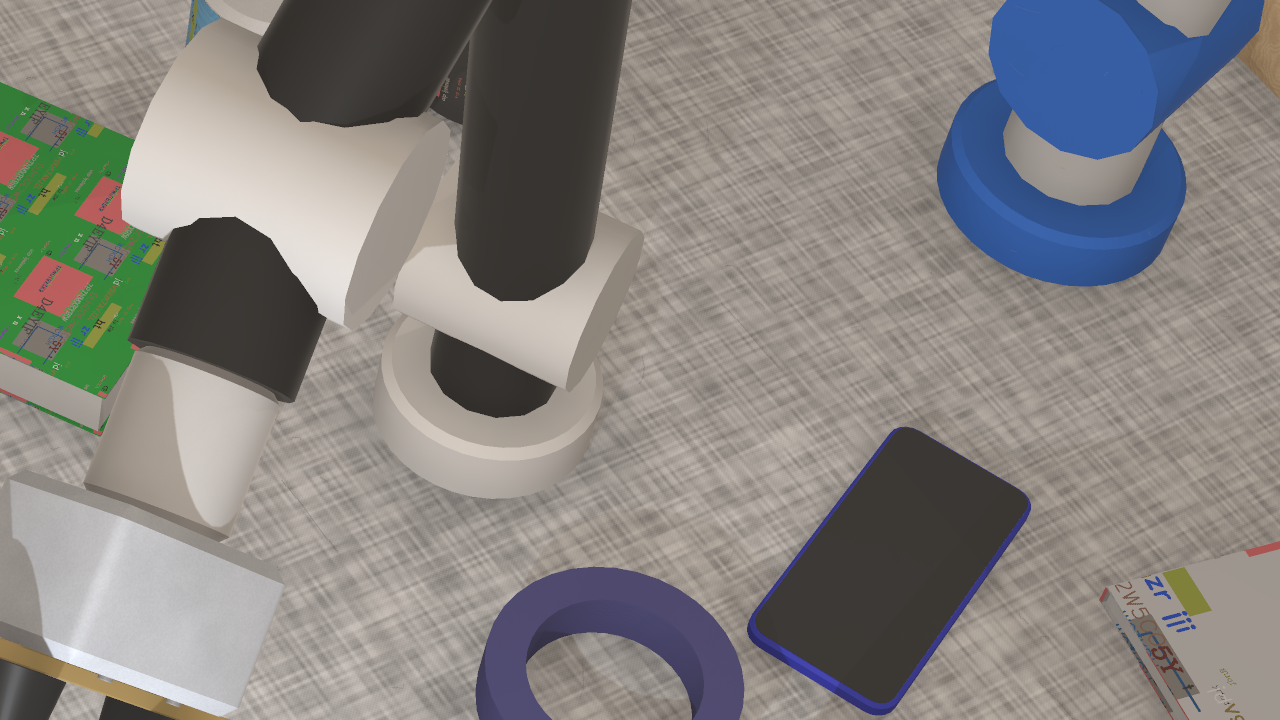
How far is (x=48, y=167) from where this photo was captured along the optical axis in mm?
1501

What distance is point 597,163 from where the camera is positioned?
130.7cm

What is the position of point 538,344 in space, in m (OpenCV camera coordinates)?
(-0.043, -0.007, 1.388)

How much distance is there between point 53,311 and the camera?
1446 millimetres

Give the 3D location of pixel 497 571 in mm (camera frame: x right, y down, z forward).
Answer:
(-62, 92, 1437)

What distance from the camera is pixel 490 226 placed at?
133.6cm

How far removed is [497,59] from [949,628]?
1.238 feet

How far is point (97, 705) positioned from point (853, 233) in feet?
1.53

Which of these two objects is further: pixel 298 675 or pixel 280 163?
pixel 298 675

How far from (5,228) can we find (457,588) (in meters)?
0.26

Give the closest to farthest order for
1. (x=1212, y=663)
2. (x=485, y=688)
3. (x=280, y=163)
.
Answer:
(x=280, y=163), (x=485, y=688), (x=1212, y=663)

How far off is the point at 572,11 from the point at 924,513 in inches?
15.61

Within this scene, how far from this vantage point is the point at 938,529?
4.896 ft

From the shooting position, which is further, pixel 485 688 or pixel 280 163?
pixel 485 688

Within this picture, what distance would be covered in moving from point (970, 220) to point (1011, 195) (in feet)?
0.08

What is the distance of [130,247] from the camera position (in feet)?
4.85

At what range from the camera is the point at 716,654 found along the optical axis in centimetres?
140.1

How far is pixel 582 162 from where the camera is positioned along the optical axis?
4.237 ft

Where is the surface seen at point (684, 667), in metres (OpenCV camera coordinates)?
(0.019, 0.131, 1.413)

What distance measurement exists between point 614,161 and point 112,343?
29.2 centimetres

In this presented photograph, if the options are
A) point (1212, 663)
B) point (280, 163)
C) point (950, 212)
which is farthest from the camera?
point (950, 212)

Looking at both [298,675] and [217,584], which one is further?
[298,675]

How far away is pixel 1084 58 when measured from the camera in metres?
1.53
